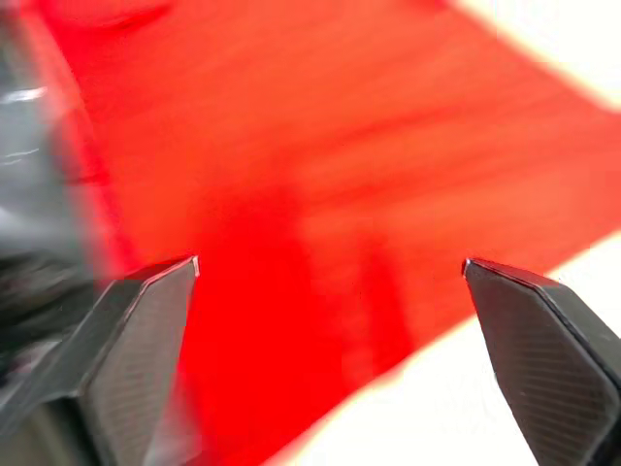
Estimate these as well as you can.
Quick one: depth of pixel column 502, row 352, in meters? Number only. 0.085
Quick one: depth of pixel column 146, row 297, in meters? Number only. 0.070
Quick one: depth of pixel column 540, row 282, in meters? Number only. 0.075
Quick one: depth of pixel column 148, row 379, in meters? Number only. 0.069
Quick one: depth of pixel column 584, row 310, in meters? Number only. 0.067
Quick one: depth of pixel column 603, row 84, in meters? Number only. 0.201
